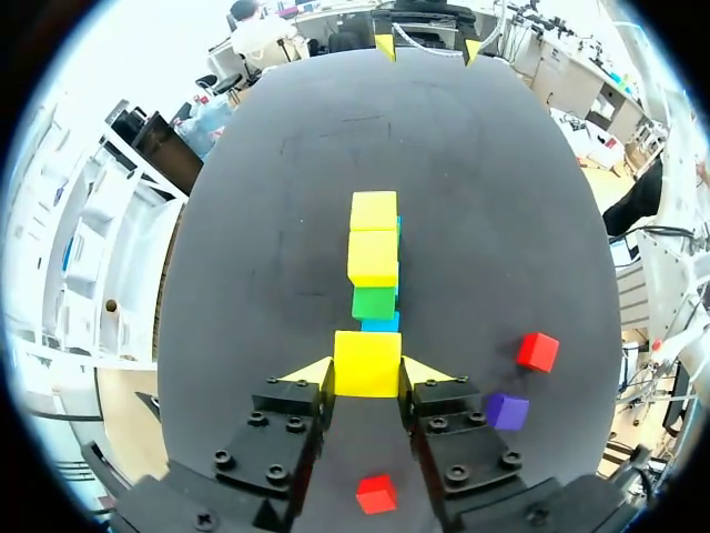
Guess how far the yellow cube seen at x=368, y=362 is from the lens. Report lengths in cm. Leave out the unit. 10.7
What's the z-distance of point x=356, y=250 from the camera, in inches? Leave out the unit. 5.7
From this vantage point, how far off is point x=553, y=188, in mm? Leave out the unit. 236
